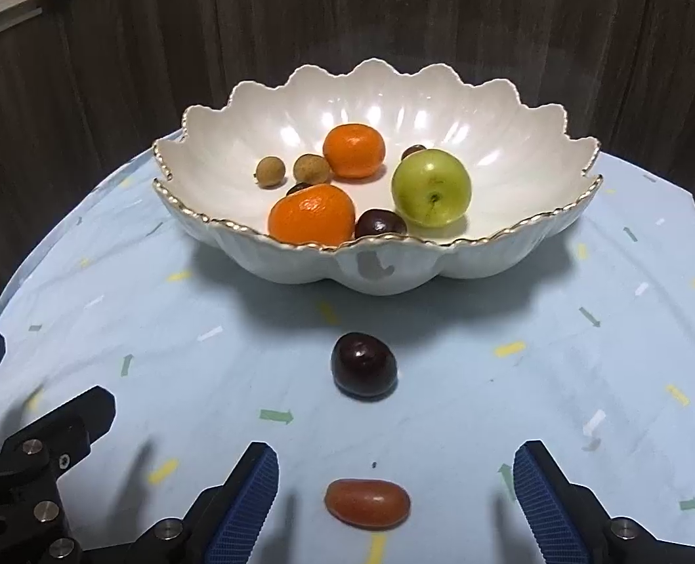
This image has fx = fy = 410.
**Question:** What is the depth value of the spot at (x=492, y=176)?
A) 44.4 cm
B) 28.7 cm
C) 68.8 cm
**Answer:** B

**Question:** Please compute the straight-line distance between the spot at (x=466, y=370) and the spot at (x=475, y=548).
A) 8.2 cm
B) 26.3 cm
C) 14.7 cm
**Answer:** A

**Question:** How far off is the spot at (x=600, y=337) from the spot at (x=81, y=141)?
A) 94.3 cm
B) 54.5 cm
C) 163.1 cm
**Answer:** A

